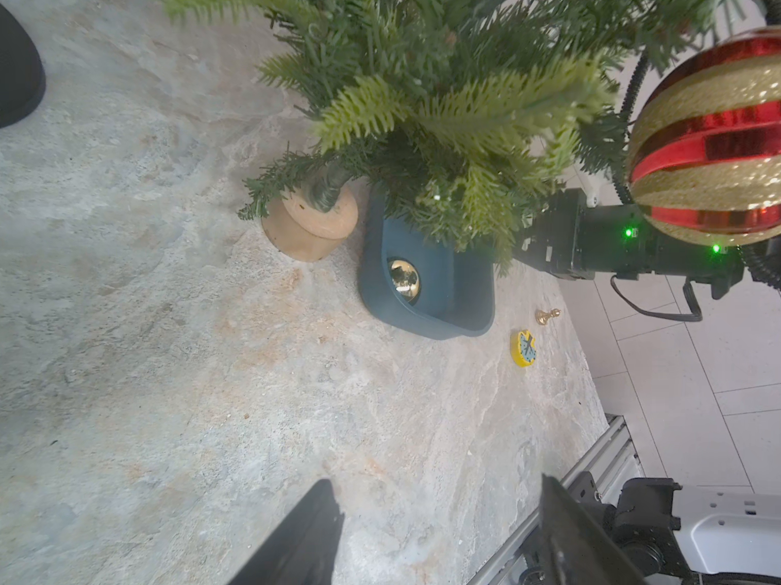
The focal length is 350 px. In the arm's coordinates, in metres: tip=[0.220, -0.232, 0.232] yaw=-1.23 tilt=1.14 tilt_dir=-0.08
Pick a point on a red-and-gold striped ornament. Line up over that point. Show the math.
Red-and-gold striped ornament: at (751, 127)
Going straight down, the gripper lands at: (225, 492)
Gap right in the picture: about 0.060 m
Gap up in the picture: about 0.102 m
Picture right, in the arm's axes = (cos(yaw), sin(yaw)) = (cos(-1.23), sin(-1.23)) = (0.334, -0.942)
Picture up, in the arm's axes = (-sin(yaw), cos(yaw)) = (0.942, 0.334)
Move = gap right * picture right + gap up * picture up = 0.060 * (0.334, -0.942) + 0.102 * (0.942, 0.334) = (0.116, -0.022) m
Goal = tip + move = (0.220, -0.232) + (0.116, -0.022) = (0.336, -0.254) m
Length of the move = sqrt(0.116^2 + (-0.022)^2) = 0.118 m
Lined up to begin with (within 0.02 m)? 0.118 >= 0.02, so no
